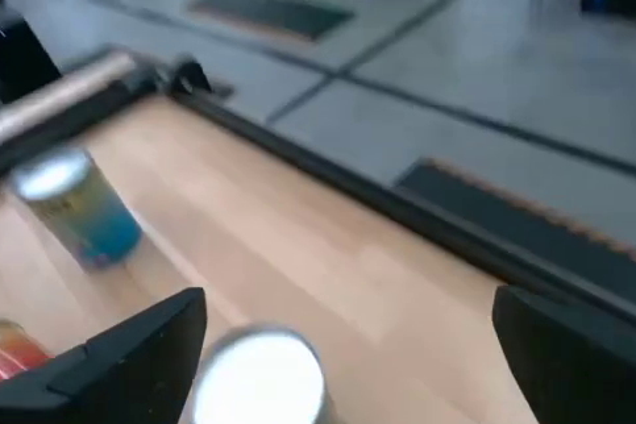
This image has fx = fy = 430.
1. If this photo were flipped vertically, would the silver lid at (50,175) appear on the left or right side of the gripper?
Left.
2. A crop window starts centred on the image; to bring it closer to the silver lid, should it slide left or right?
Left.
